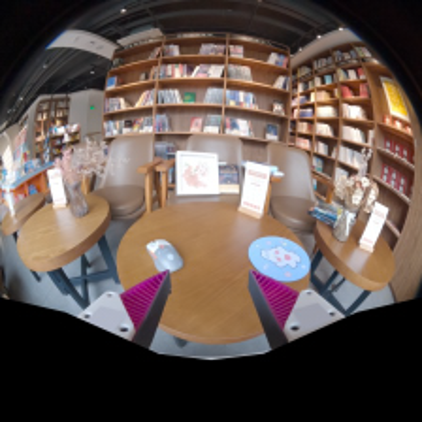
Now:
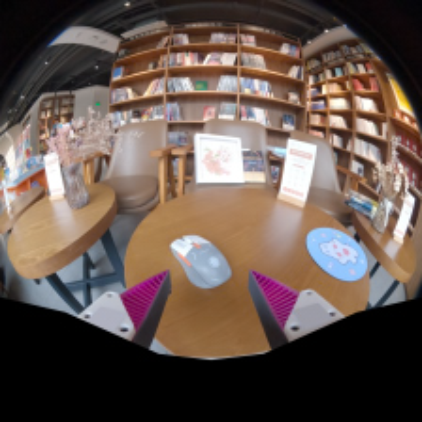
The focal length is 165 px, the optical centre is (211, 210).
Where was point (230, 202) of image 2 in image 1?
[197, 214]
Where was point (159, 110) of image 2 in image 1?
[149, 121]
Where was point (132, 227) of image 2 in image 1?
[123, 231]
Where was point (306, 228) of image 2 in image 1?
[255, 237]
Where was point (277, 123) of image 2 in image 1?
[261, 133]
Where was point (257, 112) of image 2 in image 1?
[240, 123]
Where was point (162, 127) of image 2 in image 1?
[150, 142]
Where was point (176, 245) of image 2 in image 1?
[149, 246]
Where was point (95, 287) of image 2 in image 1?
[91, 282]
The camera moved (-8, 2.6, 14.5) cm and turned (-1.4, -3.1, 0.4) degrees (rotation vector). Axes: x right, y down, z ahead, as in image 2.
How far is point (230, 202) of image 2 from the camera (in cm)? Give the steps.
Same point in image 1: (197, 214)
Lens distortion: small
Without the rotation = (197, 214) rotated by (1.4, 3.1, -0.4) degrees = (206, 210)
Disparity in x = 206 - 230 = -24 px
Pixels from centre = 206 - 211 = -5 px
Depth = (focal length * move right - pixels from centre * move ahead) / disparity = (165 * (-8) - (-5) * 14.5) / (-24) = (-1320 - (-72.5)) / (-24) = -1247.5 / (-24) = 52.0 cm
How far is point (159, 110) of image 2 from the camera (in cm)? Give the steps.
Same point in image 1: (149, 121)
Lens distortion: too large to triangulate
Estimated depth ≈ 169.1 cm
